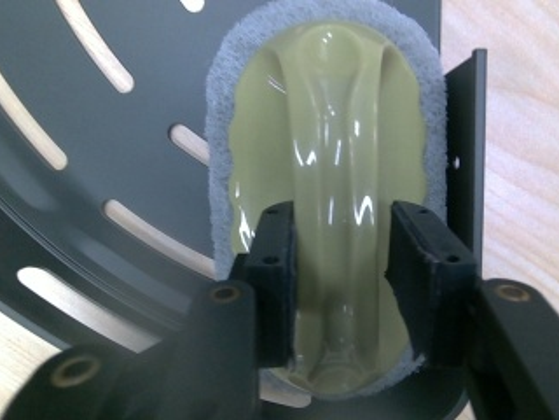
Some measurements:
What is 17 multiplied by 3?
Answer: 51
How far is the point at (114, 28) from where the picture was taken?
Answer: About 148 millimeters
Distance, the point at (500, 158) to the pale green scrubber at (331, 147)?
Answer: About 93 millimeters
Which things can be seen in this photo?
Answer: A handled scrubber, a dark slotted rack, and gripper jaws
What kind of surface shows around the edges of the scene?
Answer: A pale surface with a wood-grain look is visible.
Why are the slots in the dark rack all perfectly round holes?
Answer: They aren't; the slots are elongated
Tell me if the pale green scrubber at (331, 147) is nearer to the camera than 60 millimeters. (Y/N)
Answer: N
